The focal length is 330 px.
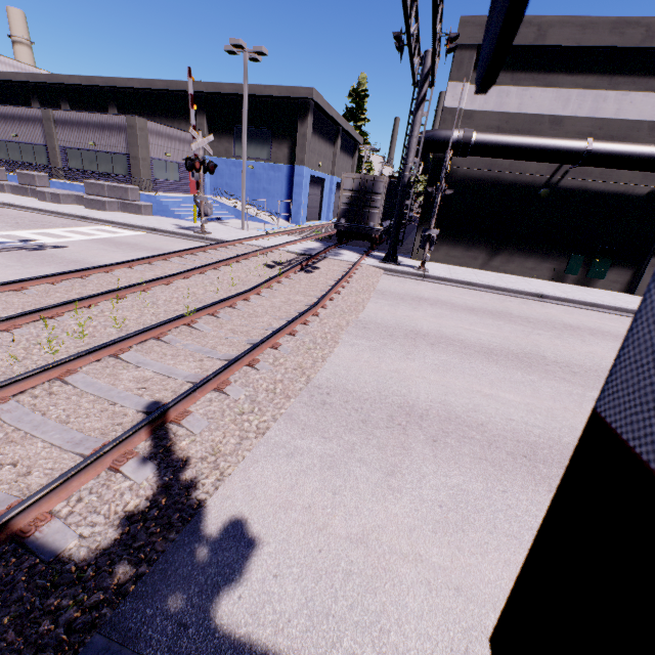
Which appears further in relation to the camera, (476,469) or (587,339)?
(587,339)

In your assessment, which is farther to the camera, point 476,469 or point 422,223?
point 422,223

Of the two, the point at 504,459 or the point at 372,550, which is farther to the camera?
the point at 504,459

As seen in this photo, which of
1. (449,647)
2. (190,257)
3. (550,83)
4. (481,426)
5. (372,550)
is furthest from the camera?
(550,83)

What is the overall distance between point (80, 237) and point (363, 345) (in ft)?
49.2

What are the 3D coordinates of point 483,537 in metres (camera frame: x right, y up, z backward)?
(1.66, -2.24, -3.48)

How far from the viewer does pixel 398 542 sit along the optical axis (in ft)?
10.9

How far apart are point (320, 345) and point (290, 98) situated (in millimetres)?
28367

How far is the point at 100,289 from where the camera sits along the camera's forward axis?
866 cm

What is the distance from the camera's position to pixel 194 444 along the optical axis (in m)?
4.02

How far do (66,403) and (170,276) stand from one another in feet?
20.1

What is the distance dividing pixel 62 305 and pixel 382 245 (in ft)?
65.0

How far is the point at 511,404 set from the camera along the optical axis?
6020mm

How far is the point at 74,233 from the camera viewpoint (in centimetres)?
1577

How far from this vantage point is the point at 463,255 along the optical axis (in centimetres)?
1819

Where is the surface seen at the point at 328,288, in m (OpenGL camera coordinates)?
(0.02, 1.38, -11.50)

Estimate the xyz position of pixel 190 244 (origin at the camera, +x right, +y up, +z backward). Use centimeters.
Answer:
(-701, 428, -1680)

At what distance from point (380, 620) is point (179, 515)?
2.05m

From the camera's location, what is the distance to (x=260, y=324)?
7812 mm

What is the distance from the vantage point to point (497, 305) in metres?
12.5

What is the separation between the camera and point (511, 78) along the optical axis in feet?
49.6

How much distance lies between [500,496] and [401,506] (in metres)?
1.32

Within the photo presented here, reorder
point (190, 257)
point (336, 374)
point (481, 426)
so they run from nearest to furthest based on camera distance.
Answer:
point (481, 426) → point (336, 374) → point (190, 257)
